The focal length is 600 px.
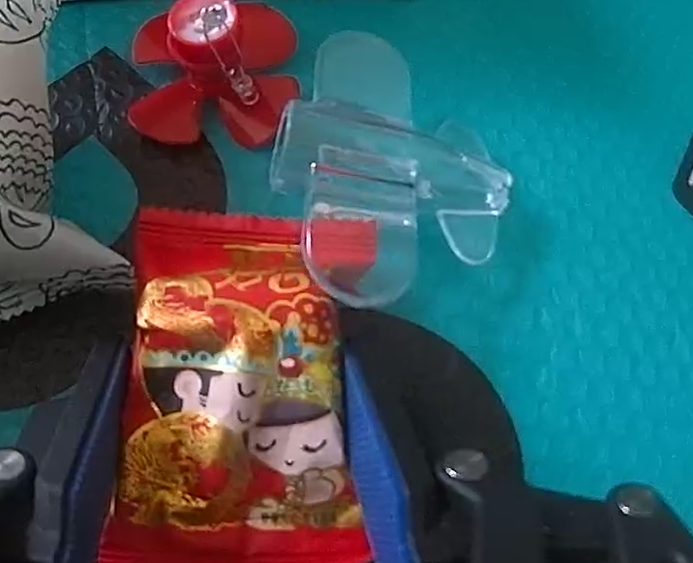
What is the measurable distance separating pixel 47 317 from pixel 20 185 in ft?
0.12

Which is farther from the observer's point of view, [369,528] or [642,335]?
[642,335]

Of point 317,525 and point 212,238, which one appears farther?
point 212,238

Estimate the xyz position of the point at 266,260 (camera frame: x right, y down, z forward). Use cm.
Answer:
(-1.6, -0.4, 12.0)

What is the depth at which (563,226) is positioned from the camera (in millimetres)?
158

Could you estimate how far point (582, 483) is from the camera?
0.429 feet

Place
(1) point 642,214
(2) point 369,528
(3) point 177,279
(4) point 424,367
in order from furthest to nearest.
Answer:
(1) point 642,214
(4) point 424,367
(3) point 177,279
(2) point 369,528

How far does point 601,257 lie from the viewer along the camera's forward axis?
156mm

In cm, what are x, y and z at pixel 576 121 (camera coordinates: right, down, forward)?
(7.5, -4.7, 17.5)

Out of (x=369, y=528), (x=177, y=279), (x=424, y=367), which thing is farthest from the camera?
(x=424, y=367)

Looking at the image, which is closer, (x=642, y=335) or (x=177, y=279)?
(x=177, y=279)

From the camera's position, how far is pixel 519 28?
18.8cm

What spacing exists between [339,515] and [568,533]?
0.04 m

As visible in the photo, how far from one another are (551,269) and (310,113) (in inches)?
2.95

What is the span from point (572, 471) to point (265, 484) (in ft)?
0.24

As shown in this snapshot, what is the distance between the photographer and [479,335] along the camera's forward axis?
0.466 ft

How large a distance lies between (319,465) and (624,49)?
0.18 meters

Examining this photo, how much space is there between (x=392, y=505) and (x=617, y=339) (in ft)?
0.31

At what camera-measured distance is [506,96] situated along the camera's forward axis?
174 mm

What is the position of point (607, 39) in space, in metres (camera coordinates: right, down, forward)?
(0.101, -0.085, 0.195)

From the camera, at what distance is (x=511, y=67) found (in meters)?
0.18

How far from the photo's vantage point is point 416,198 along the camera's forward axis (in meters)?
0.13

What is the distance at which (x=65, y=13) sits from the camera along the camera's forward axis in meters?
0.17
